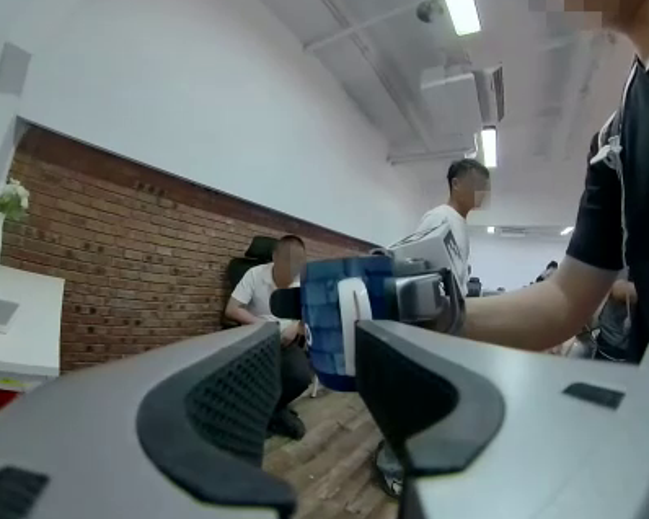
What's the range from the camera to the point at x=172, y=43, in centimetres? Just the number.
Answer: 90
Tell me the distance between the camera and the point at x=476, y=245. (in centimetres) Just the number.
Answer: 449
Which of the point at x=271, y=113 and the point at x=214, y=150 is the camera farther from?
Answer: point at x=271, y=113
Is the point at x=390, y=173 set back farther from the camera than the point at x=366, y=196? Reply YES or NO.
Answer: YES
